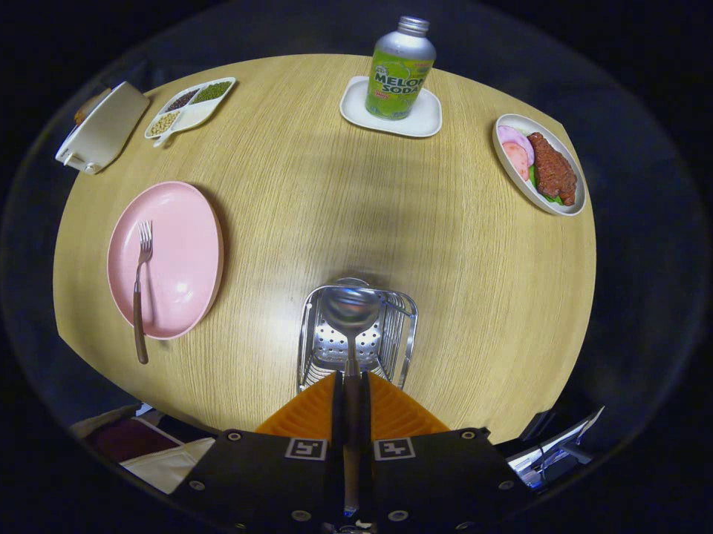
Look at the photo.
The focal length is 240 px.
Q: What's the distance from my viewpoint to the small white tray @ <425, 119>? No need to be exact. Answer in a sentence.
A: The depth of the small white tray @ <425, 119> is 26cm.
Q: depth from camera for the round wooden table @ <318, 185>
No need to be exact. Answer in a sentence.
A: Seen from the camera, the round wooden table @ <318, 185> lies at a depth of 25cm.
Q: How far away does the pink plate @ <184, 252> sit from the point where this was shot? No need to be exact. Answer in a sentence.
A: Measured from the camera, the pink plate @ <184, 252> is 23cm away.
